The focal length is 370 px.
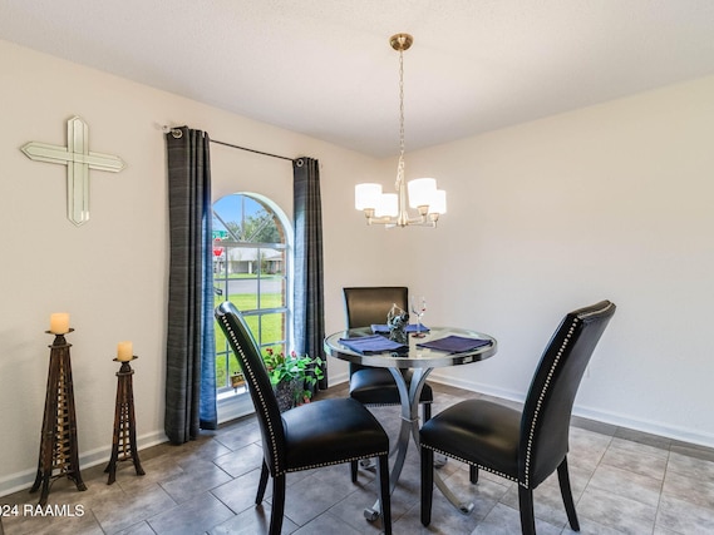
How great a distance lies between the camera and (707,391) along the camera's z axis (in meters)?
2.46

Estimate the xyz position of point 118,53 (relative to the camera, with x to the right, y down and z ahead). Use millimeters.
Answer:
(-1383, -1250, 2245)

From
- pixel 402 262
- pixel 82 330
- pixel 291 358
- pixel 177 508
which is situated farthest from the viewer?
pixel 402 262

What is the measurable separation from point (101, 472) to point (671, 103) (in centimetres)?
447

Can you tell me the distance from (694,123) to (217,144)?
345 centimetres

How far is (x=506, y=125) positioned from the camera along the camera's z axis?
3.34 m

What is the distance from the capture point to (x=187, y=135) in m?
2.68

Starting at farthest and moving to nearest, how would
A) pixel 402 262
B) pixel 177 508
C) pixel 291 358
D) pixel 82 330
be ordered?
pixel 402 262, pixel 291 358, pixel 82 330, pixel 177 508

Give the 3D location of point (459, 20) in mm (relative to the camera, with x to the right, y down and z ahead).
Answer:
(527, -1260, 1881)

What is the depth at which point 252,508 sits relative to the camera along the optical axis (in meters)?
1.94

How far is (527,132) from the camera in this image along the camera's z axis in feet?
10.7

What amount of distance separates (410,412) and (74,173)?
2447 mm

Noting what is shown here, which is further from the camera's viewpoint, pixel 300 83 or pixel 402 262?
pixel 402 262

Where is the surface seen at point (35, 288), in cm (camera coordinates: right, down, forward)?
(-185, 12, 224)

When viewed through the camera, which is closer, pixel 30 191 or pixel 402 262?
pixel 30 191

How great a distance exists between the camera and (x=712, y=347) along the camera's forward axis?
2.44 m

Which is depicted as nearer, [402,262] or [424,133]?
[424,133]

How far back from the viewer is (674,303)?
2.58 metres

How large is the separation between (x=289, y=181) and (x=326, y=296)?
1173 mm

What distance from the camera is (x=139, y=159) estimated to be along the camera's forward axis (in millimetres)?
2619

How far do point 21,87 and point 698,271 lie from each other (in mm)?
4384

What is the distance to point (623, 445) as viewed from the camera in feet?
8.16

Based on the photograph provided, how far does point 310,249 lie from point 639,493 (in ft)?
9.23
